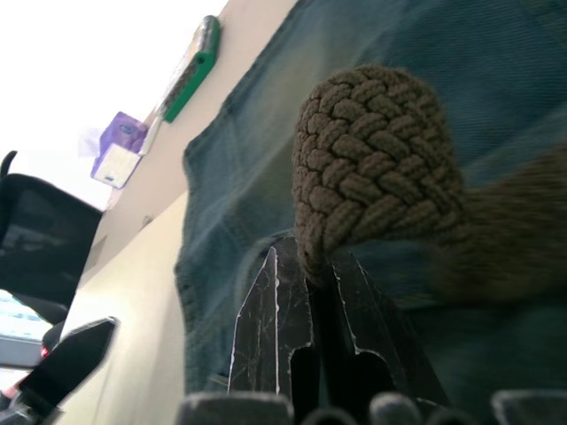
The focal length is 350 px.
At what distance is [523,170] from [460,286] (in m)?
0.034

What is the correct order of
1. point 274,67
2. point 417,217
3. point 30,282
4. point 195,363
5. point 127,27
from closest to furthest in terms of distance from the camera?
point 417,217 → point 195,363 → point 274,67 → point 127,27 → point 30,282

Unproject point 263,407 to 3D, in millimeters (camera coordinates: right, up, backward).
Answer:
(-3, -28, -49)

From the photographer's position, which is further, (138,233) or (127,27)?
(127,27)

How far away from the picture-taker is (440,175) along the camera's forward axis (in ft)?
0.206

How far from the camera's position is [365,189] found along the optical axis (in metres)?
0.062

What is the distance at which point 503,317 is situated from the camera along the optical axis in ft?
0.281

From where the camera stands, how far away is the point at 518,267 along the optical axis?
0.081 meters

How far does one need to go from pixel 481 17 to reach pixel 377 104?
92 millimetres

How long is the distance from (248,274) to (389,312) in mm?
132

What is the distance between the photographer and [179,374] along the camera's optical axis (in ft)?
0.761

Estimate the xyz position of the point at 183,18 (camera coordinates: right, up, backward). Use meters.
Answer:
(-0.219, 0.411, -0.740)

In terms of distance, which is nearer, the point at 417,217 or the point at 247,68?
the point at 417,217

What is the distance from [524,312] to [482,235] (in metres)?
0.021

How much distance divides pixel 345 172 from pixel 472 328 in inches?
2.35

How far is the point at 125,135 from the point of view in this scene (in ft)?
2.158

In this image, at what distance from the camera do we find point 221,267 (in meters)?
0.220

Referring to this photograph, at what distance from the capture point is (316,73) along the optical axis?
0.226 meters

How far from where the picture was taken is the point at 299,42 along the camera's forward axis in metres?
0.273

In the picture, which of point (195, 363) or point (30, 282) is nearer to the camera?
point (195, 363)

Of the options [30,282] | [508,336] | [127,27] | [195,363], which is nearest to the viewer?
[508,336]

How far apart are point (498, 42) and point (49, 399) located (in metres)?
0.282

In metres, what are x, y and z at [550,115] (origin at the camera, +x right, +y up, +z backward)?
(0.074, 0.026, -0.096)
